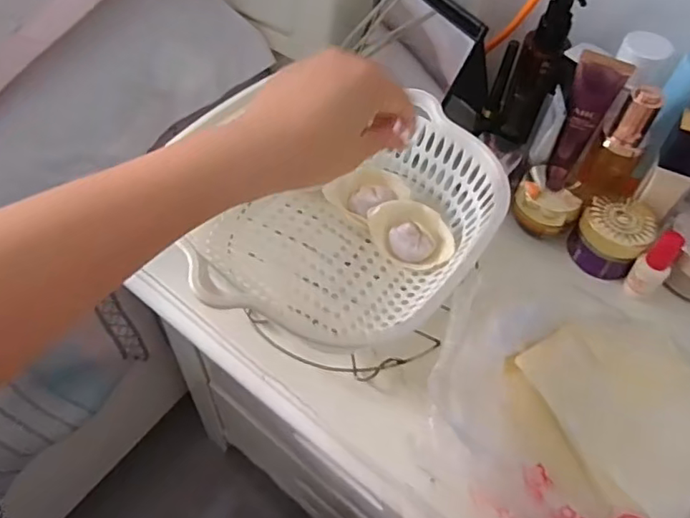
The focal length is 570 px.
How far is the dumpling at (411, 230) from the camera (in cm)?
43.0
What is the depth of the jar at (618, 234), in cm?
45.9
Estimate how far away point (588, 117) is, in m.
0.45
